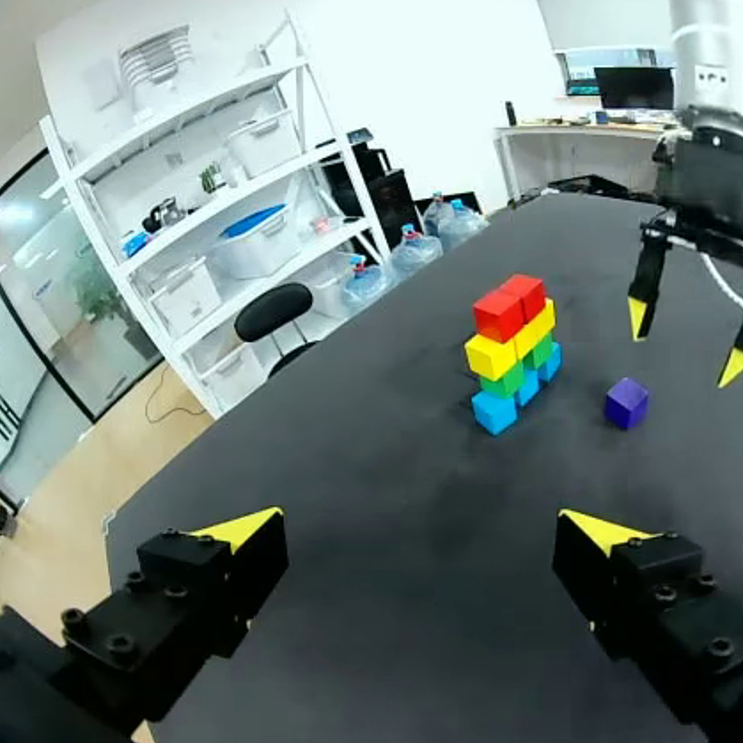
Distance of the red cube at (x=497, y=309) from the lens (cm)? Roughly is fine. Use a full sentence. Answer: Along the camera's viewing axis, the red cube at (x=497, y=309) is 29 cm out.
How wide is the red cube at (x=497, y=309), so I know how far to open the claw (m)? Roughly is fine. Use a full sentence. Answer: The red cube at (x=497, y=309) is approximately 0.04 m in width.
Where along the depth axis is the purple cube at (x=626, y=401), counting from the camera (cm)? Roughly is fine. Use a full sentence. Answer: In camera coordinates, the purple cube at (x=626, y=401) has a depth of 29 cm.
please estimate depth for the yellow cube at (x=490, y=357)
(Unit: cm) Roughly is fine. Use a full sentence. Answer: The depth of the yellow cube at (x=490, y=357) is 30 cm.
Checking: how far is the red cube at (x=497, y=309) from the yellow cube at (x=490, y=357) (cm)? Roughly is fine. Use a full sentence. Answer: Measured in 3D, the distance from the red cube at (x=497, y=309) to the yellow cube at (x=490, y=357) is 4 cm.
